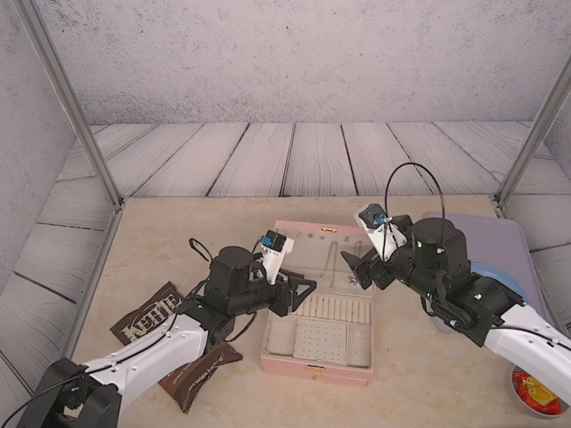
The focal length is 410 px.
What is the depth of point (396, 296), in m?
1.023
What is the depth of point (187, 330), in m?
0.588
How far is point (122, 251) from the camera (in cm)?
111.9
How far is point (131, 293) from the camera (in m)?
1.022
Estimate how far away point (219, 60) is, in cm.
95.5
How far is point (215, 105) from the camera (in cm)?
104.1
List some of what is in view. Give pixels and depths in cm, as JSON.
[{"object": "pink jewelry box", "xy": [327, 334], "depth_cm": 87.3}, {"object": "blue plate", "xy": [504, 280], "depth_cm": 101.8}, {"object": "silver butterfly pendant necklace", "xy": [333, 248], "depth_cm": 87.5}, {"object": "lilac tray", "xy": [489, 240], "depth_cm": 112.5}, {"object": "brown kettle chips bag", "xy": [184, 385], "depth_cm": 83.7}]
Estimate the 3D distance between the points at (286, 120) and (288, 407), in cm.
69.3
